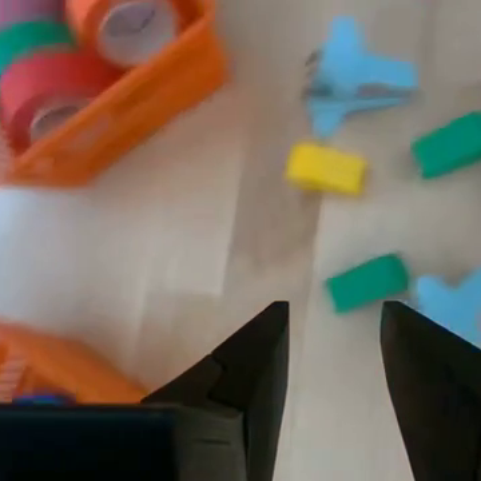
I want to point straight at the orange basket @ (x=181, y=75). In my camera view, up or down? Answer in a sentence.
In image space, the end effector points at the orange basket @ (x=181, y=75) after moving up.
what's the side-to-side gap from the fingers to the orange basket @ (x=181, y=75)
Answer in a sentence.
To be in line with the orange basket @ (x=181, y=75), the fingertips should slide 2.7 inches to the left.
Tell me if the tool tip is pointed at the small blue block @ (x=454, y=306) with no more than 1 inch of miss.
no
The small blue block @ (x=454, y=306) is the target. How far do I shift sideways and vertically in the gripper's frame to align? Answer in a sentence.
The in-plane displacement from the gripper axis to the small blue block @ (x=454, y=306) amounts to 2.0 inches to the right and 0.9 inches down.
